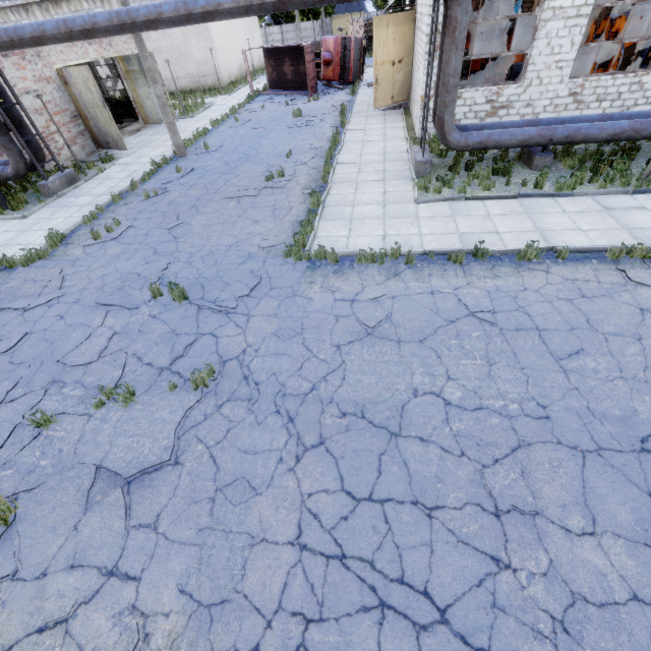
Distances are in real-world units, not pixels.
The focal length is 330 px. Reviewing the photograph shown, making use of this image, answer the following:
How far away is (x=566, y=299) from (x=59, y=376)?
407 inches

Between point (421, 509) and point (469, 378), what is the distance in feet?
7.59

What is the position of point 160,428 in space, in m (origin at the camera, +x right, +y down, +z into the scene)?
(-2.72, 1.70, 5.35)

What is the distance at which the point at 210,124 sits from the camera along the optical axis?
71.8 ft

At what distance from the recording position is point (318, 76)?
30.6 meters

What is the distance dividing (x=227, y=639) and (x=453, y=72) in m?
13.5

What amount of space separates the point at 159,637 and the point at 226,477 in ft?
5.64

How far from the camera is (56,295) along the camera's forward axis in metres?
8.62

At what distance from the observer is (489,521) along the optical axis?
4.02 meters

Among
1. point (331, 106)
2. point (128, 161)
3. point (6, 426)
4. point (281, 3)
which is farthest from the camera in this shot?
point (331, 106)

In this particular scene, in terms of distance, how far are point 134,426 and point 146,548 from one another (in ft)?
6.42

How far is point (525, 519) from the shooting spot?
400 cm

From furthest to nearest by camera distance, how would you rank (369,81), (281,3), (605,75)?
(369,81) > (605,75) > (281,3)

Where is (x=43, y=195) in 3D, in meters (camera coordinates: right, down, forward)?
(-12.76, -5.86, 14.71)

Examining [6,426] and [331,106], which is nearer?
[6,426]

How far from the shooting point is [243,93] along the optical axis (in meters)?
30.2

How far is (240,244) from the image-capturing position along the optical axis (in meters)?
9.66

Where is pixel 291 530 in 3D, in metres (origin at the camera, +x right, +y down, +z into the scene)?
(-0.44, 2.62, 4.16)

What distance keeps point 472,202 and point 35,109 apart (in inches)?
825

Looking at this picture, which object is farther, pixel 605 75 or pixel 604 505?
pixel 605 75

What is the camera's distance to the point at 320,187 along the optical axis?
12156mm

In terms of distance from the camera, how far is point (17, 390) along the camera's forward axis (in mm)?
6285
